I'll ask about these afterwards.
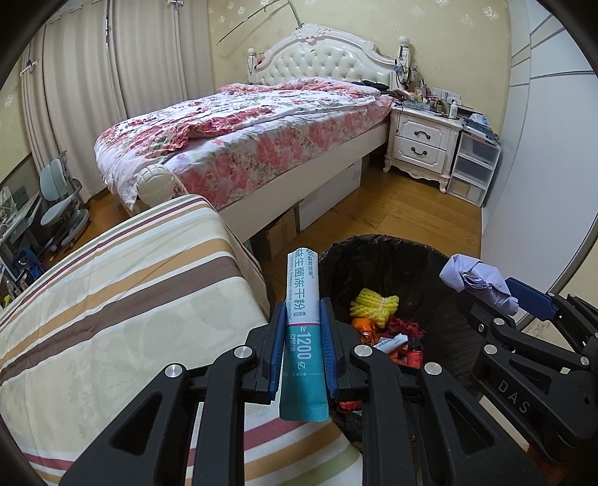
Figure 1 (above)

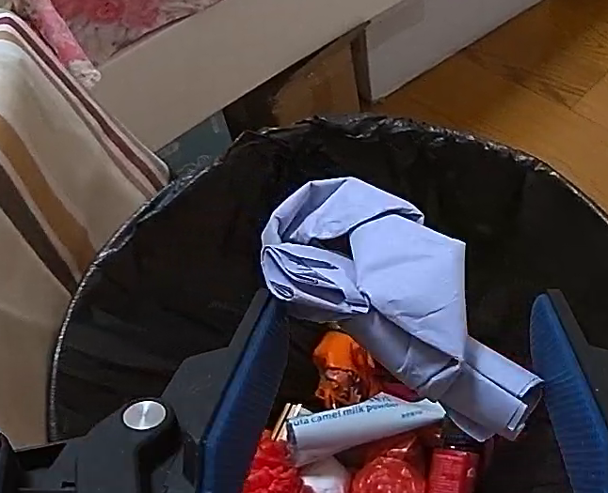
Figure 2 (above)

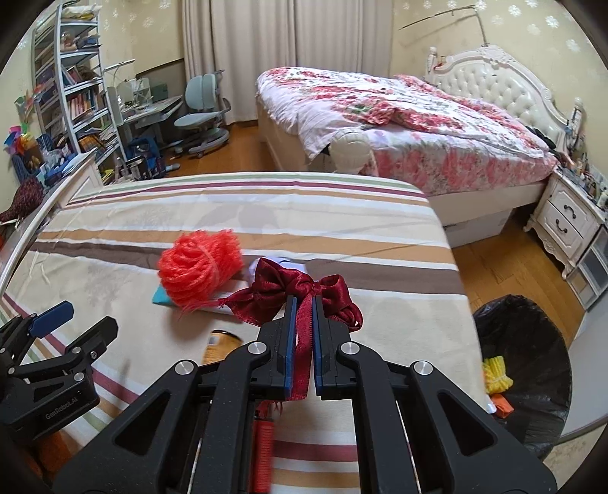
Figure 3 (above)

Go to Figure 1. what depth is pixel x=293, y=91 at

140.0 centimeters.

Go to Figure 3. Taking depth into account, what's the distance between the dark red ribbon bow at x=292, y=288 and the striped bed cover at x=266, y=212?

15.9 centimeters.

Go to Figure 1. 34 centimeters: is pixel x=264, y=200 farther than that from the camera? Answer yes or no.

Yes.

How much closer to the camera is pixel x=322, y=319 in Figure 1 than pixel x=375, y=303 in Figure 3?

7.6 centimeters.

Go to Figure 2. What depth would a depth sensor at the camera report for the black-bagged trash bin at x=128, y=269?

28.7 centimeters.

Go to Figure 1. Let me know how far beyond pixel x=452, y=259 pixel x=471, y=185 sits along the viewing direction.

117.1 centimeters.

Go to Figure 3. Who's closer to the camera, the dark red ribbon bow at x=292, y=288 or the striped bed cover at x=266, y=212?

The dark red ribbon bow.

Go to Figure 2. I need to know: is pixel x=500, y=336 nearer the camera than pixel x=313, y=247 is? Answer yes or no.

No.

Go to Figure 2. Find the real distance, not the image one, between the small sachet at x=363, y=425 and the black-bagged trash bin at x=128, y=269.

14.3 centimeters.

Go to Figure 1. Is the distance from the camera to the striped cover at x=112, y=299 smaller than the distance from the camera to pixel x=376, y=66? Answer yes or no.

Yes.

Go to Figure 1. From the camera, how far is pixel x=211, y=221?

26.1 centimeters.

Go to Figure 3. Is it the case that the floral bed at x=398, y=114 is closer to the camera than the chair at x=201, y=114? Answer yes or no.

Yes.

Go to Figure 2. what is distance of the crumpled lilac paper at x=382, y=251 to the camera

11.8 centimeters.

